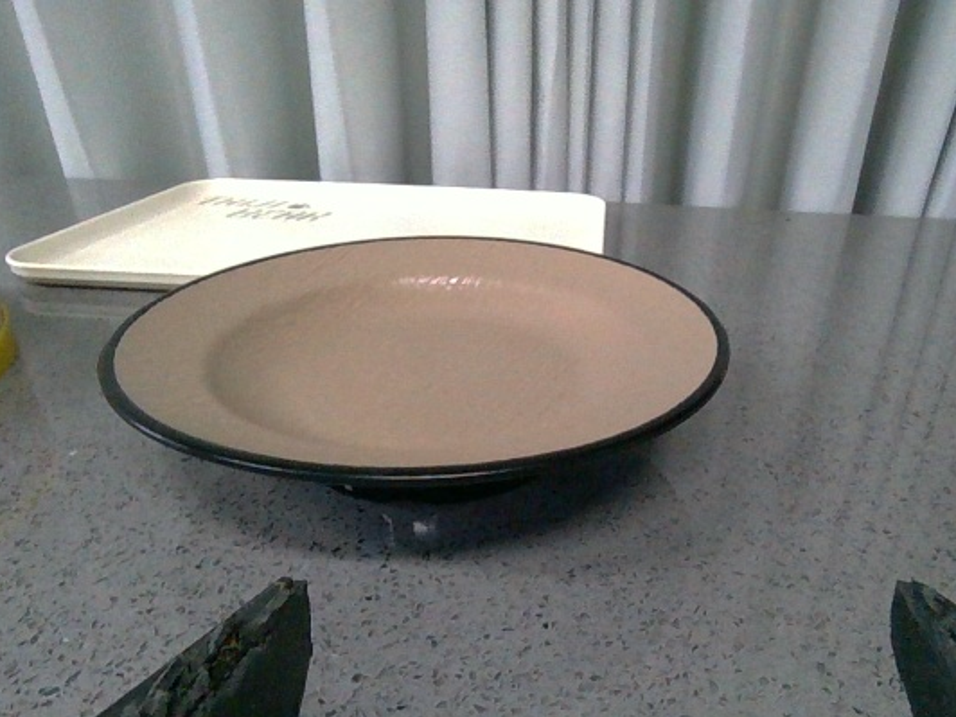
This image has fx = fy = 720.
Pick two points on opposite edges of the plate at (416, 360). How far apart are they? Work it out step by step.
Physical size ≈ 20.5 cm
Opposite edges: (99, 375), (728, 351)
Apparent size = √((728 - 99)² + (375 - 351)²) = 629 px
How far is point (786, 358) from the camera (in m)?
0.37
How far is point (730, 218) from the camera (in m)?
0.64
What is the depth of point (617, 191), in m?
0.68
